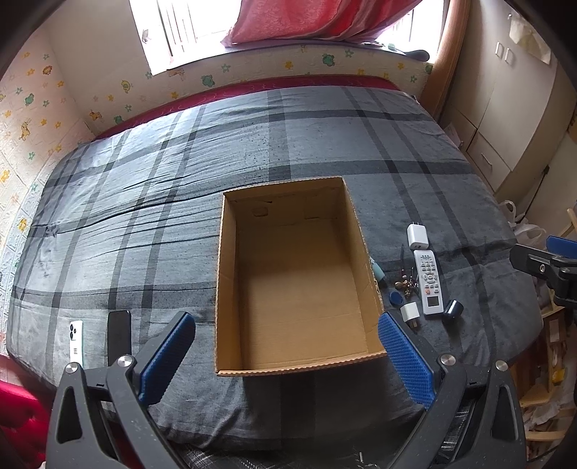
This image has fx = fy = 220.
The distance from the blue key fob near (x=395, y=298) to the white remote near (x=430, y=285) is 8.1 cm.
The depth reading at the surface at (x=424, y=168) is 52.7 cm.
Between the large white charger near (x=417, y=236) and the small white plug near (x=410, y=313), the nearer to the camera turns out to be the small white plug.
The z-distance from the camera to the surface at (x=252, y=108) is 71.7 cm.
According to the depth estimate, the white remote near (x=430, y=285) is 35.9 cm from the camera.
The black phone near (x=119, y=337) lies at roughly 35.9 cm from the camera.
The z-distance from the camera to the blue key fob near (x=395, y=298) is 36.6 cm.
